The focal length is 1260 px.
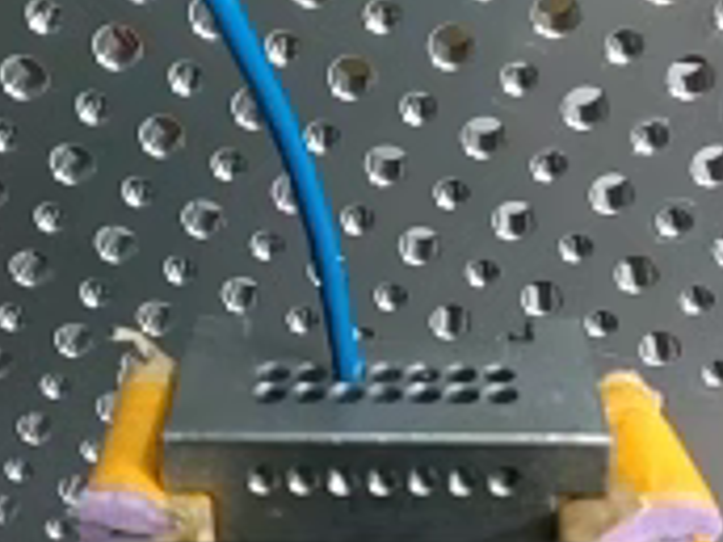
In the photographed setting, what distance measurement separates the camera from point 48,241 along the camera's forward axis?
10.27 inches

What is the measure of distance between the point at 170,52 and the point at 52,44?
0.073 feet

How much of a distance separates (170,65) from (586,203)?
0.09 meters

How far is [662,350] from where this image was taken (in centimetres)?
27.0

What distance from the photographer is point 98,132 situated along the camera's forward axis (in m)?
0.25

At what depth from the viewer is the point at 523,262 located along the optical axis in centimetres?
25.5

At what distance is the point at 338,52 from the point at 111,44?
0.04 metres

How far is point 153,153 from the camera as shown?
247 millimetres

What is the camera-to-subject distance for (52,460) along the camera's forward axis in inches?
11.61

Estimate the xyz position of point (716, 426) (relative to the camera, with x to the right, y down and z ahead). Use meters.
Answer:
(0.077, 0.034, 0.276)

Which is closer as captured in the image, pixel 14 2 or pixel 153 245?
pixel 14 2

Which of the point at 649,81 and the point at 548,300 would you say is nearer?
the point at 649,81

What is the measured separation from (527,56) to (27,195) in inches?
4.07

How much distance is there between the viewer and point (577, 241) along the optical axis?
0.841 feet

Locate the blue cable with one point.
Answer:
(229, 18)

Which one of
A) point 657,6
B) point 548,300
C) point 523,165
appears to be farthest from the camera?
point 548,300

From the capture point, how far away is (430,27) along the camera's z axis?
0.23 m

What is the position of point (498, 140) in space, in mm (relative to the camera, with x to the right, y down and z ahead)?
(27, -25, 244)
